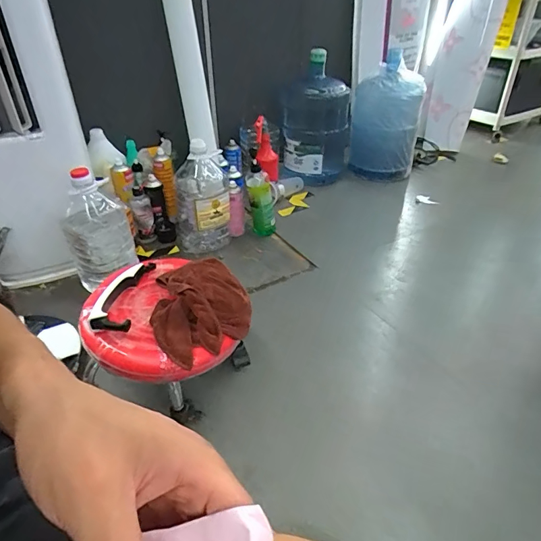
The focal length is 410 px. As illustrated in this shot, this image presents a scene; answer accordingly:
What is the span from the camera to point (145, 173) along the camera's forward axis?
1356 millimetres

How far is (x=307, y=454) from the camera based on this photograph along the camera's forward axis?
76.7 centimetres

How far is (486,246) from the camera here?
1306 millimetres

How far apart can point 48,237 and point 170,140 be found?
0.55 metres

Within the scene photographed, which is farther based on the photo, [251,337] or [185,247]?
[185,247]

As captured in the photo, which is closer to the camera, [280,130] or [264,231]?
[264,231]

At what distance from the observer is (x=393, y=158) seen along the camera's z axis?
169.1 centimetres

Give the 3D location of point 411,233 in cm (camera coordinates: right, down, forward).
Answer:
(47.1, -12.5, 138.0)

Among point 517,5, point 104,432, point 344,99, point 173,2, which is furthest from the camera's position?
point 517,5

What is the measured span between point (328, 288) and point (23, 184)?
0.86m

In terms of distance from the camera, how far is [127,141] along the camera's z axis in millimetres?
1450

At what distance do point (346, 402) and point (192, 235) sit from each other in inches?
29.62

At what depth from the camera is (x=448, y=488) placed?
0.69 m

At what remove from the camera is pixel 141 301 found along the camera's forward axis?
81.4 centimetres

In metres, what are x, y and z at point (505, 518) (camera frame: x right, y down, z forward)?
(0.371, 0.391, 0.649)

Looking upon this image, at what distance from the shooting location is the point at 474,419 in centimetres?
76.8

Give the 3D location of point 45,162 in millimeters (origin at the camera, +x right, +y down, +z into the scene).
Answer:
(-578, -277, 1059)

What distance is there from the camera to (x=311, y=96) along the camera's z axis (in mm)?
1602

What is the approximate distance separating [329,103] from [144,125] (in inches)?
27.50

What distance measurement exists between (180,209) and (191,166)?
0.576 ft

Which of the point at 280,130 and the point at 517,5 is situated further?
the point at 517,5

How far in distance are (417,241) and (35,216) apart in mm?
1130

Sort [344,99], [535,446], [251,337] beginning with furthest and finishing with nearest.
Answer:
[344,99] > [251,337] > [535,446]
